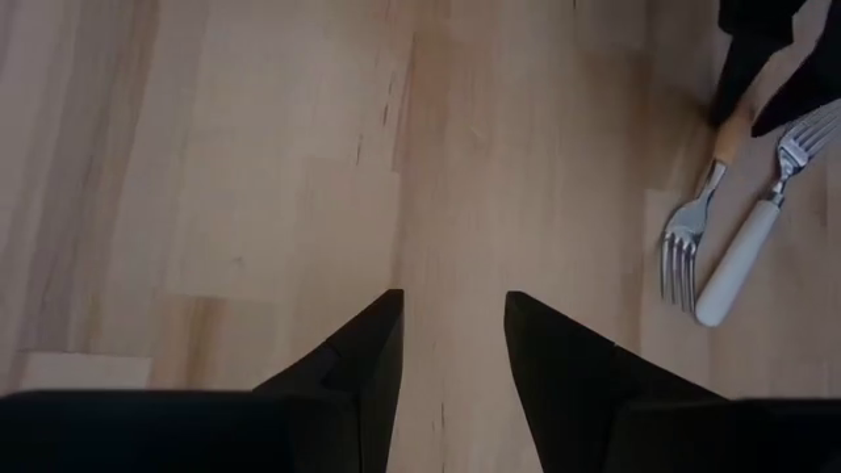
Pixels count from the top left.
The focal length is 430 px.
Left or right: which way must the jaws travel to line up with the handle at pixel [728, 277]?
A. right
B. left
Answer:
A
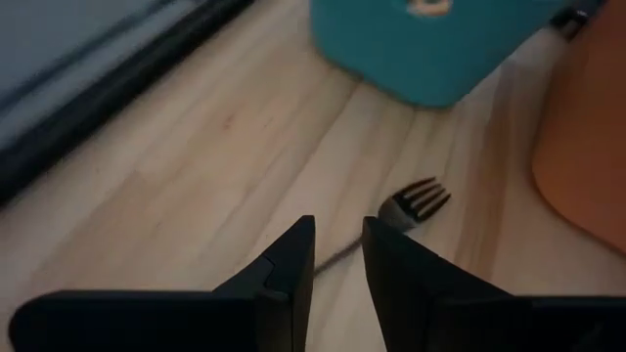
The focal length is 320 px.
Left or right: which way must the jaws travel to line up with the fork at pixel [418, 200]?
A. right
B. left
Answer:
A
